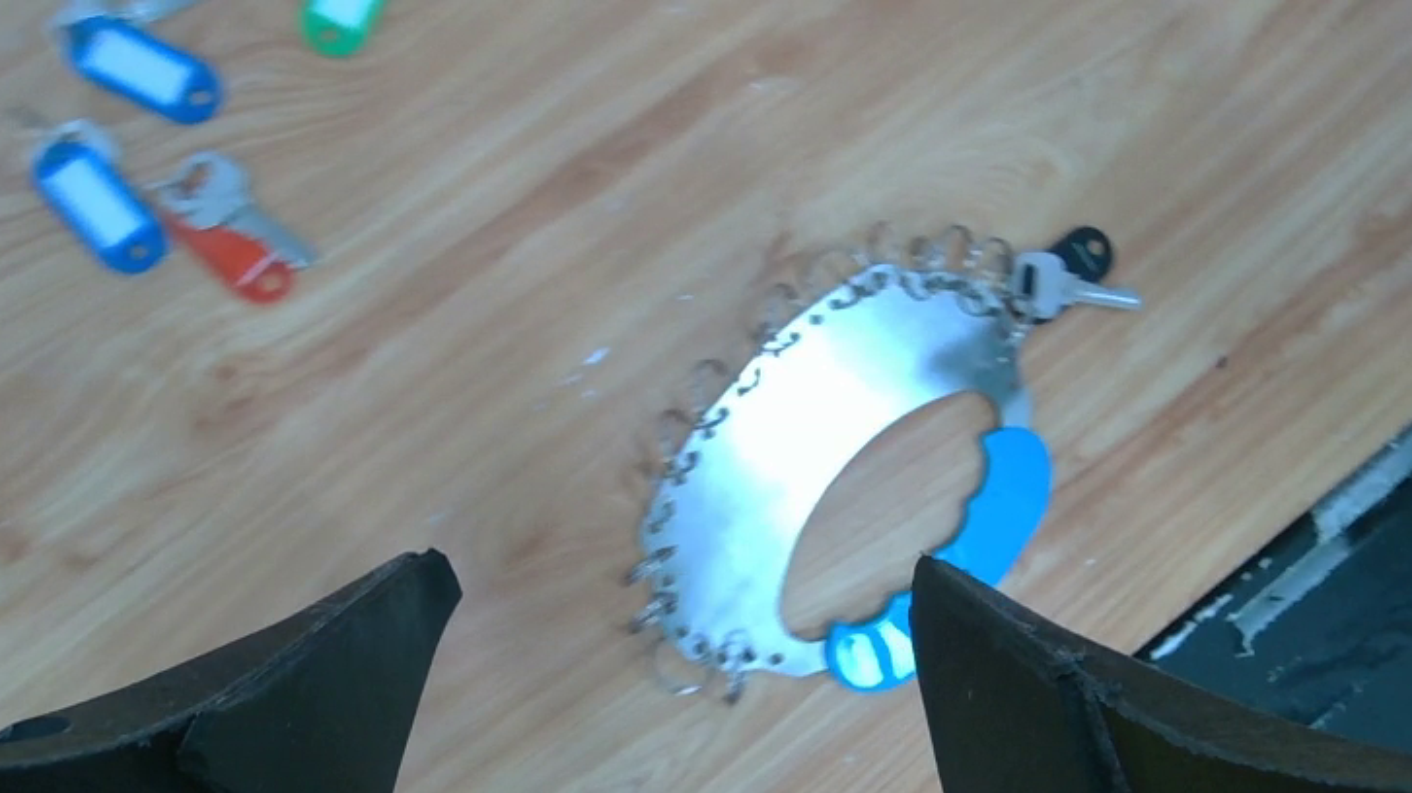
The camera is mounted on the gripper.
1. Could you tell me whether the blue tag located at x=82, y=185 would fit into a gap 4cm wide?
Yes.
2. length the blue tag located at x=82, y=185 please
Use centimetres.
close to 4.9cm
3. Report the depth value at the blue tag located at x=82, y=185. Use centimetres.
Estimated at 27.2cm.
